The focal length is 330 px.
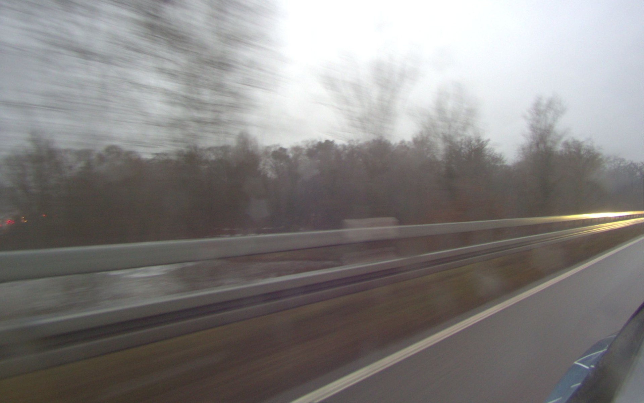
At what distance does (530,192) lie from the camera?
835 inches

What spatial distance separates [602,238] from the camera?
13.9m

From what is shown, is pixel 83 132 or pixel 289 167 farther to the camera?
pixel 289 167

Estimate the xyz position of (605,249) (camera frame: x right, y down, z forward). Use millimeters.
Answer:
(9222, 1584, 10678)

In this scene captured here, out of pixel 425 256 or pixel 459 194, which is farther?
pixel 459 194

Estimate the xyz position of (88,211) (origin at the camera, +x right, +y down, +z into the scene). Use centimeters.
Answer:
(-411, 23, 597)

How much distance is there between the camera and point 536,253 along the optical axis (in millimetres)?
9722

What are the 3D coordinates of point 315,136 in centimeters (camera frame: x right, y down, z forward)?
(-10, -218, 1234)

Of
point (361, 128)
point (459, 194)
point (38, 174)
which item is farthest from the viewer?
point (459, 194)

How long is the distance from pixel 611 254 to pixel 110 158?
517 inches

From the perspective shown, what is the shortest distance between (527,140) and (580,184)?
1456 cm

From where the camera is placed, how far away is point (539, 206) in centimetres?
2448

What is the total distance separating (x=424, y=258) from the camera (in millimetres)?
11518

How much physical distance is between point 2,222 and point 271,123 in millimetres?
5266

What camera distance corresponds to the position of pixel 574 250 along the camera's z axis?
10.2 metres

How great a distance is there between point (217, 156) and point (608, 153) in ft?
116

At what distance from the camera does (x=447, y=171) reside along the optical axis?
48.0 feet

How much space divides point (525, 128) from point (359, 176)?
19.3m

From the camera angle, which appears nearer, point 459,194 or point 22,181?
point 22,181

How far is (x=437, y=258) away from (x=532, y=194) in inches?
460

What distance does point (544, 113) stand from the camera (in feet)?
66.5

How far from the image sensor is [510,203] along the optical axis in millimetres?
22698

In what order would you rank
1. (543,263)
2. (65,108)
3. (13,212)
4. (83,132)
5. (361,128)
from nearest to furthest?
(13,212) → (65,108) → (83,132) → (543,263) → (361,128)
